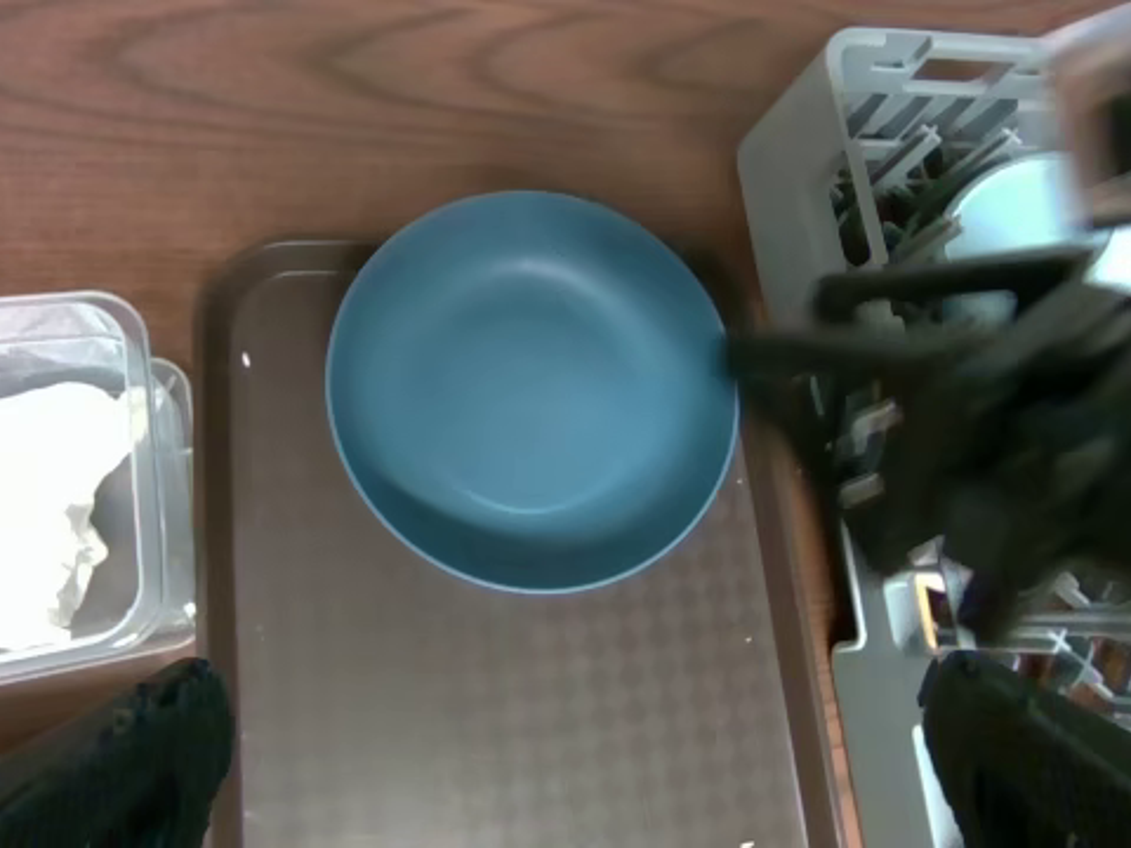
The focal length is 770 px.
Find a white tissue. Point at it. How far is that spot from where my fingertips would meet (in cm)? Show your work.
Where the fingertips would meet: pixel (564, 696), depth ≈ 9.5 cm
White tissue: pixel (15, 509), depth ≈ 31.9 cm
Forward = object depth - fingertip depth = 31.9 - 9.5 = 22.4 cm
Right of the fingertips ≈ -23.4 cm
Down from the fingertips ≈ 0.2 cm
Straight-line distance = √(forward² + right² + down²) = √(22.4² + (-23.4)² + 0.2²) = 32.4 cm
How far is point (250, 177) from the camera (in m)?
0.413
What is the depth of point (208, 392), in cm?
37.2
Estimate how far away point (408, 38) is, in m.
0.456
